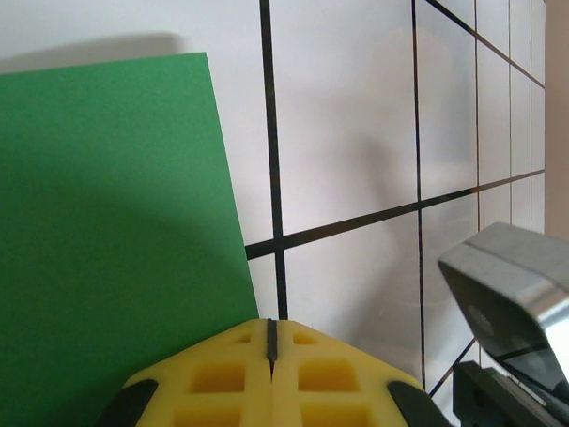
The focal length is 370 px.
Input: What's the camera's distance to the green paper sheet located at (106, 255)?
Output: about 6.6 centimeters
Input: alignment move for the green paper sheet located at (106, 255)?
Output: 3.0 centimeters left / 3.4 centimeters up
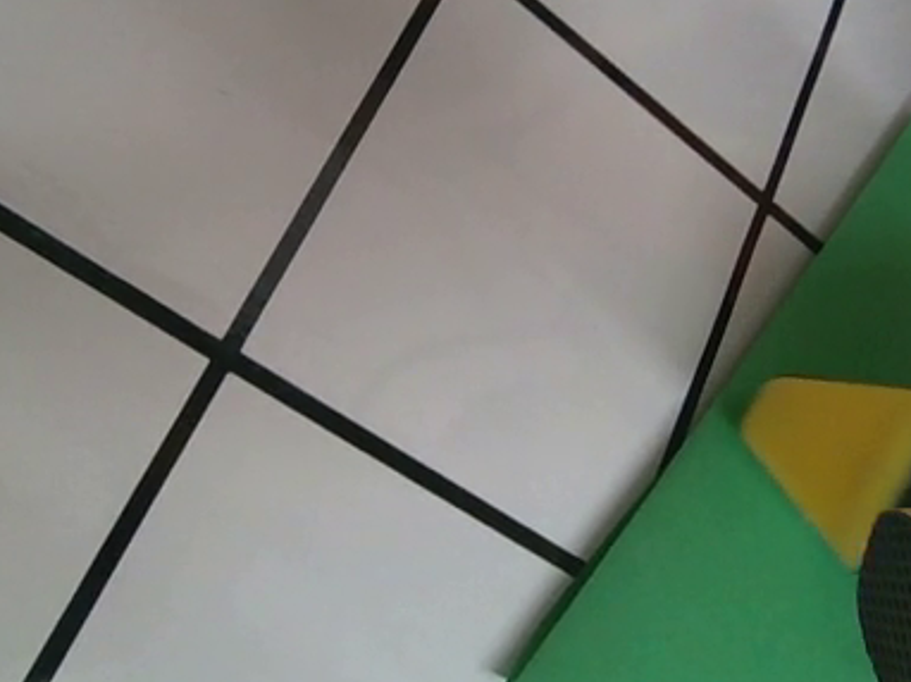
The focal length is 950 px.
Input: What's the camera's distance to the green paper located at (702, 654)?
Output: about 20.5 centimeters
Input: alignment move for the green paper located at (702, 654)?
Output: 6.6 centimeters right / 10.7 centimeters down
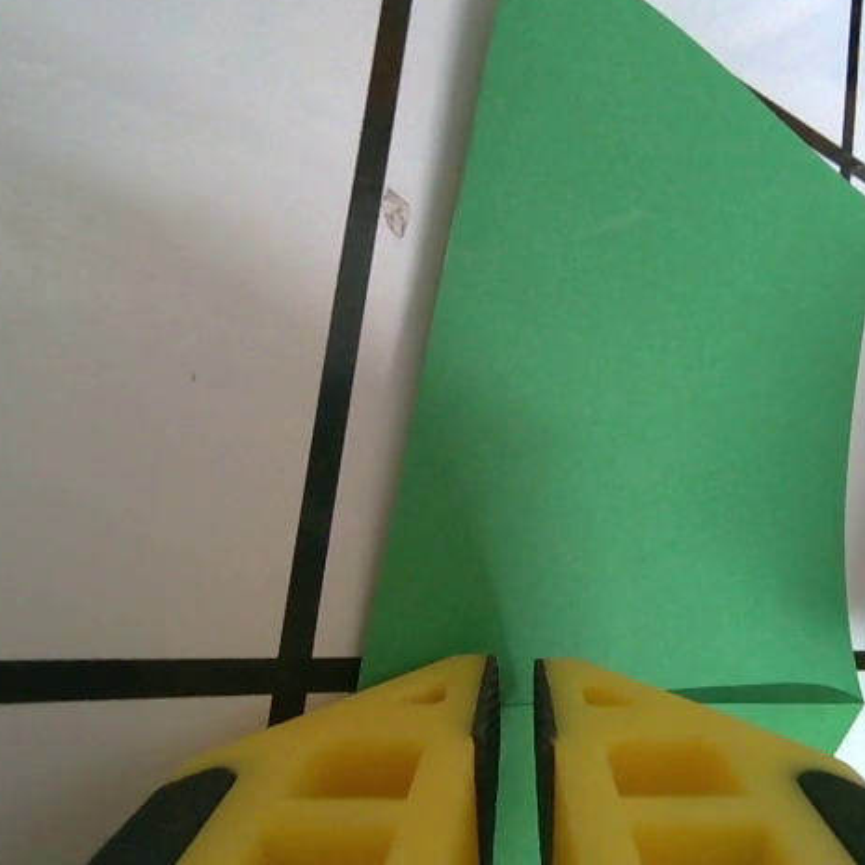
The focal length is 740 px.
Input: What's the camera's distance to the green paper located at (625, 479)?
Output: about 10.9 centimeters
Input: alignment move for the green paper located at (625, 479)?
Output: 1.6 centimeters right / 1.6 centimeters up
